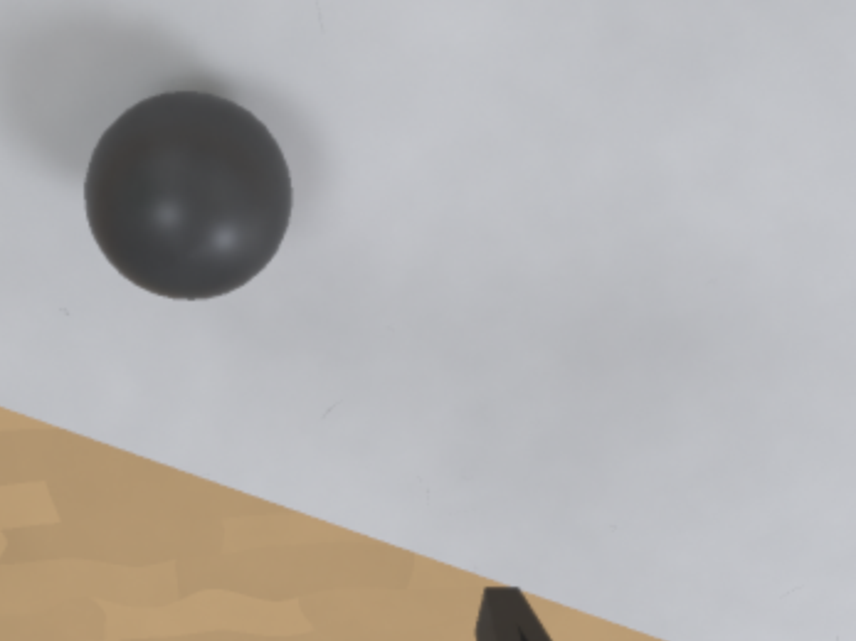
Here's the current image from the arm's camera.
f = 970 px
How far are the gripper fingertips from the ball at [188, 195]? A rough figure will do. 8 centimetres
